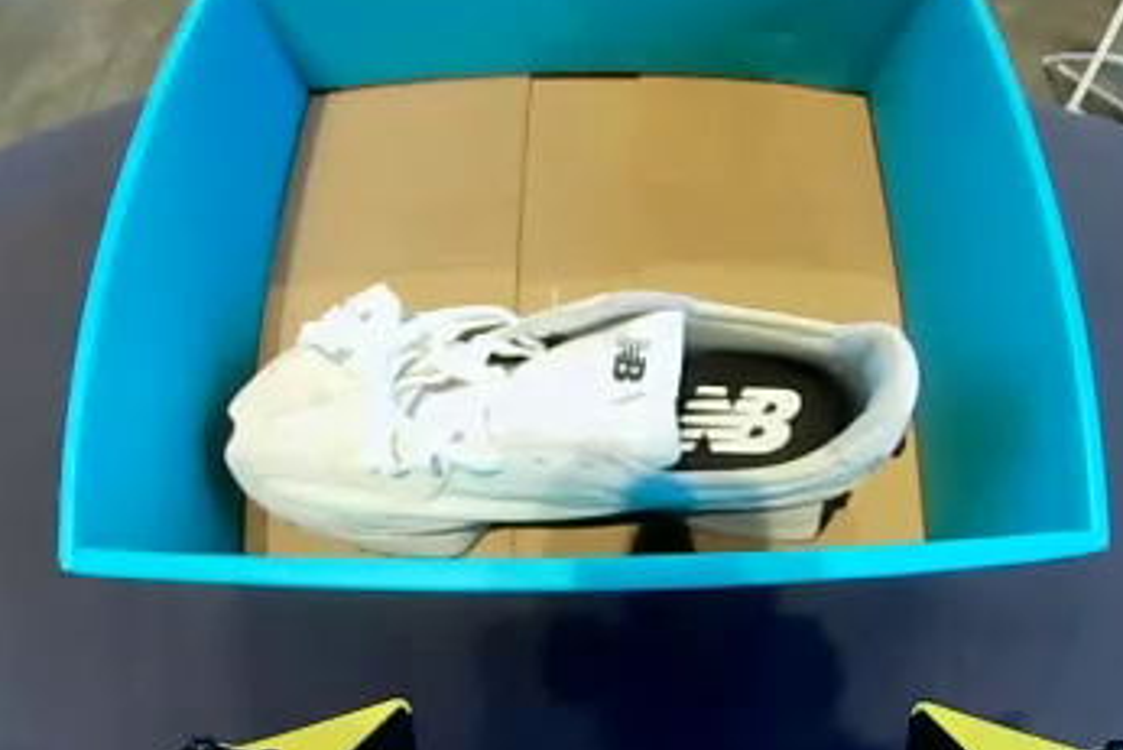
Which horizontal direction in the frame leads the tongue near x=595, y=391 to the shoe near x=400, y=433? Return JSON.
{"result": "left"}

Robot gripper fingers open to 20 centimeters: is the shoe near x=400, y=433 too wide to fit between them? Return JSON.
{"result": false}

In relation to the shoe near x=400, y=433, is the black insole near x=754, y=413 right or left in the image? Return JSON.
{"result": "right"}

